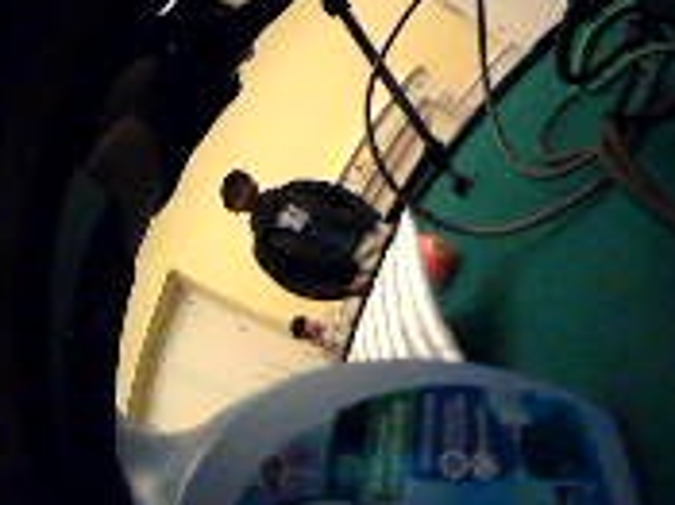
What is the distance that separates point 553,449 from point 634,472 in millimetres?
36

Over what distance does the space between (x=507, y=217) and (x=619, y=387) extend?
0.209 metres

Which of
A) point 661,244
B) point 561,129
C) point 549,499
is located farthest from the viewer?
point 561,129

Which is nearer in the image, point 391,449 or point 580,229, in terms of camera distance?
point 391,449

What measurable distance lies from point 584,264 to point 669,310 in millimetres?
62

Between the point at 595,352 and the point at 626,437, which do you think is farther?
the point at 595,352

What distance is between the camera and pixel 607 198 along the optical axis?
12.3 cm

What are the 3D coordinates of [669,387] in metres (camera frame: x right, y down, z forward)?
(0.094, 0.042, 0.050)

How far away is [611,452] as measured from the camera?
55 millimetres

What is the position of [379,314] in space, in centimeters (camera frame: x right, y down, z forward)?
(2.7, 3.9, 20.5)

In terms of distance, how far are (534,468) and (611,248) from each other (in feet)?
0.362

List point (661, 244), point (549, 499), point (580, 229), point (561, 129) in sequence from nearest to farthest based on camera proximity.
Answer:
point (549, 499) → point (661, 244) → point (580, 229) → point (561, 129)

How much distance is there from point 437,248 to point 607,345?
9.43 inches

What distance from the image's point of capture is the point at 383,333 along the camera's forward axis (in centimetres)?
19.1

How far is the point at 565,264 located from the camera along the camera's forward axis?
0.450ft

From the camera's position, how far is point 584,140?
0.184 metres

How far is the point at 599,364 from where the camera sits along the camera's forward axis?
0.279 ft

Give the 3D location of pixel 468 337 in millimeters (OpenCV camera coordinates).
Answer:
(96, 64, 219)

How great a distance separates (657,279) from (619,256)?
28 millimetres

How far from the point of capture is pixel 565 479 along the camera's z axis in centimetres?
5.1

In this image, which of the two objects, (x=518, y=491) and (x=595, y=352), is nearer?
(x=518, y=491)

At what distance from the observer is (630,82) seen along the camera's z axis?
0.271ft

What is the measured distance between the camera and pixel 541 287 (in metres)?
0.150
